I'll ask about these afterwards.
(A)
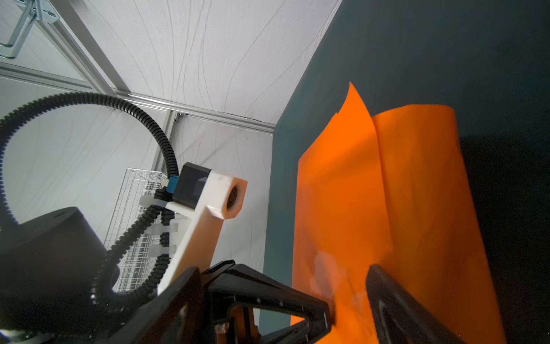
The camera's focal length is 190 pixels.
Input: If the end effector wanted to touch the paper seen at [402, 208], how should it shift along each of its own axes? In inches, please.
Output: The paper seen at [402, 208] is 2.5 inches to the right, 1.0 inches up and 0.8 inches forward.
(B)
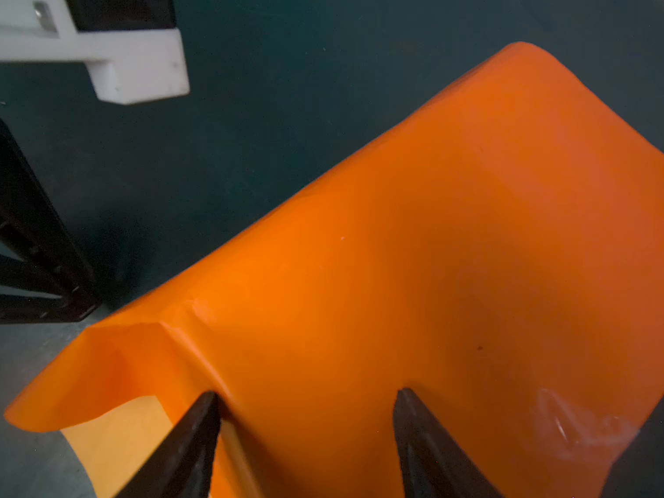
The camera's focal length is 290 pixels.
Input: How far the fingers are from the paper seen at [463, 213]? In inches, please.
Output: 4.0 inches from the fingertips.
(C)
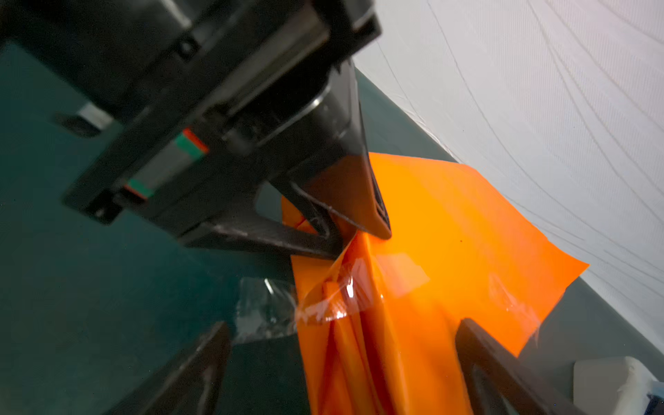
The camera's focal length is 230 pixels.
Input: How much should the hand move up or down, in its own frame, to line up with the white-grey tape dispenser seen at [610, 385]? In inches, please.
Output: 6.1 inches down.
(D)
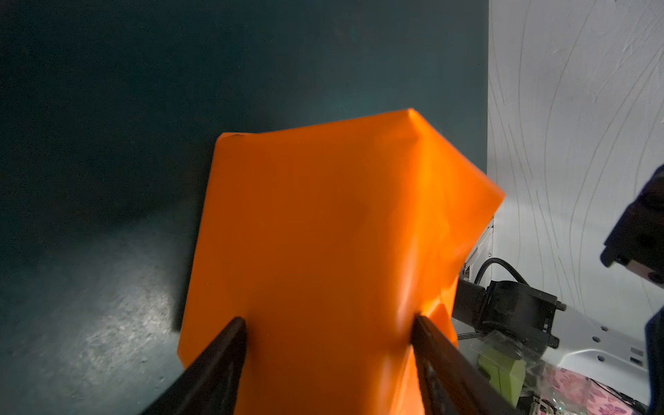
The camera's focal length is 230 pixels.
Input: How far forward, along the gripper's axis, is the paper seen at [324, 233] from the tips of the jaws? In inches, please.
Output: About 0.4 inches, forward only.
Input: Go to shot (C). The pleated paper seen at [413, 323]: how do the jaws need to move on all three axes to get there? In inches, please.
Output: Shift 1.3 inches to the right, 0.0 inches up and 0.2 inches forward.
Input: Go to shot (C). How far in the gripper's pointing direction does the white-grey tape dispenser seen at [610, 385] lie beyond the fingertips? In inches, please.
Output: About 2.5 inches.
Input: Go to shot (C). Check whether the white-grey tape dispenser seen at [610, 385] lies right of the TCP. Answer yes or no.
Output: Yes
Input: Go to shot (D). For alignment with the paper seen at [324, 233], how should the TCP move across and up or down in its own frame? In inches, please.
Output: Move 0.1 inches to the left and 1.6 inches up.
